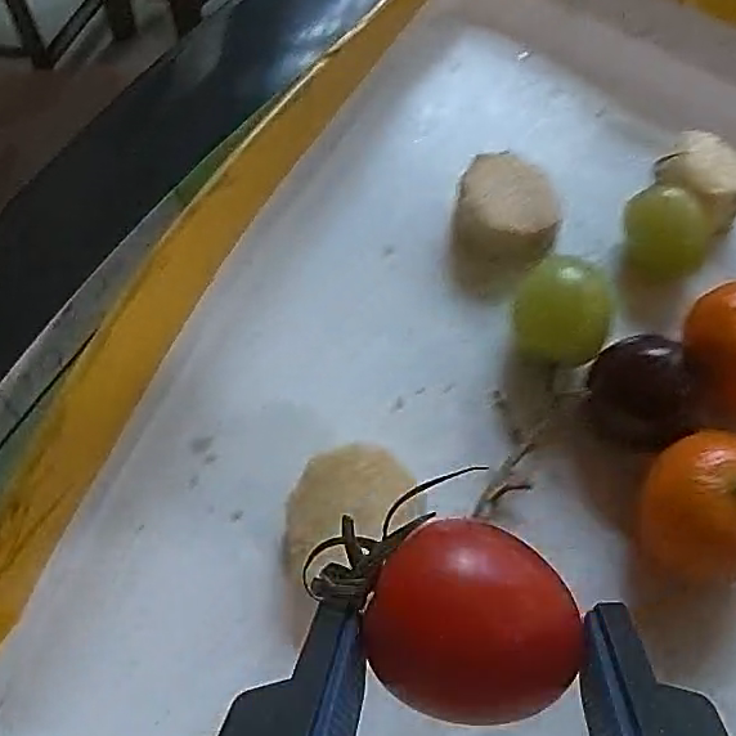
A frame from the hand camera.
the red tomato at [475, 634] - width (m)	0.03
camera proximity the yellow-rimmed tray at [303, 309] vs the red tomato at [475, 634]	red tomato
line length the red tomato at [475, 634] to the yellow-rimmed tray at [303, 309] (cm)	12
